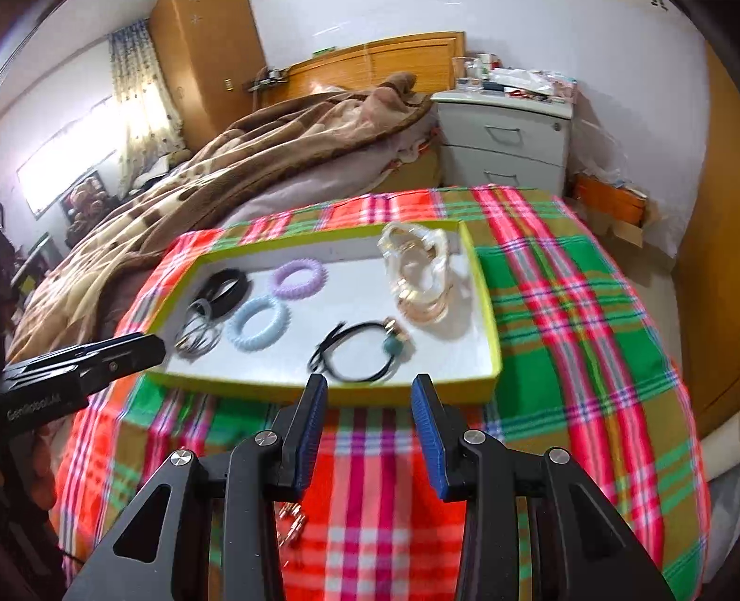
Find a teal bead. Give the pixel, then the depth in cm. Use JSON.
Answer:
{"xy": [393, 345], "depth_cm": 18.1}

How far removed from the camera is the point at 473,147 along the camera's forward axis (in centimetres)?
71.8

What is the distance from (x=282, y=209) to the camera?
545 millimetres

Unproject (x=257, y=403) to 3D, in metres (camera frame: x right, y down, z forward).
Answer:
(-0.077, 0.070, 0.179)

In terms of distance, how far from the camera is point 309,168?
56.2 cm

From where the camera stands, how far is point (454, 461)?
0.228ft

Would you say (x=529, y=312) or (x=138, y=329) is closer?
(x=529, y=312)

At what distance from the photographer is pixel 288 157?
1.884 feet

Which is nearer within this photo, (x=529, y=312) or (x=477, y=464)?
(x=477, y=464)

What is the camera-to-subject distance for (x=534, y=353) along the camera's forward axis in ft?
0.550

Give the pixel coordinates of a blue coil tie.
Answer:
(259, 324)

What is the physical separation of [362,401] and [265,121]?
1438mm

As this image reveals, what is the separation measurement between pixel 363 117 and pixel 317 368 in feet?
2.658

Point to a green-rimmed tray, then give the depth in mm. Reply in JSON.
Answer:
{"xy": [485, 305], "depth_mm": 167}

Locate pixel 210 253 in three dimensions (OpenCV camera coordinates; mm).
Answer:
(-175, -53, 282)

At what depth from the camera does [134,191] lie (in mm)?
1555

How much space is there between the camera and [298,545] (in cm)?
11.0

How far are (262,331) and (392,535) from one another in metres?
0.170

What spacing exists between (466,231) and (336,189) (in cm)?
45.2
